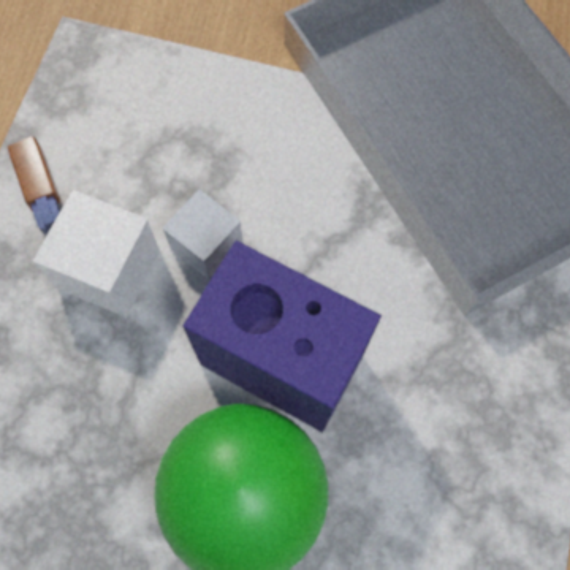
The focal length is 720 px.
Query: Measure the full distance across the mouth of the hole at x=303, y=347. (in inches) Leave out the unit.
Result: 0.3
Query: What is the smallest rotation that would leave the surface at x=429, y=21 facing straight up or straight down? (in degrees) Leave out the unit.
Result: 0
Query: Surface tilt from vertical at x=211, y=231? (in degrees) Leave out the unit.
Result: 90
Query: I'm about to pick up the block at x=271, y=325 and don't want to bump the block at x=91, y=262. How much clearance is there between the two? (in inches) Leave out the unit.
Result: 1.7
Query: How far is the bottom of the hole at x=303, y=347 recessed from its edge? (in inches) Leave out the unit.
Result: 0.2
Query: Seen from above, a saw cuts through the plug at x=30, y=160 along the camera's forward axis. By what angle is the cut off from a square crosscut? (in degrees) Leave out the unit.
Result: 67
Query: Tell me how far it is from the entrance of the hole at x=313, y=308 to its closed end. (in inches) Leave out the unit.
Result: 0.4
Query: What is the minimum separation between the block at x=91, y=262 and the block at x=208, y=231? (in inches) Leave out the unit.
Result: 0.2
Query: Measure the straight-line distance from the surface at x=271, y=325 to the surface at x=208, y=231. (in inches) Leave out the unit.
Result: 2.7
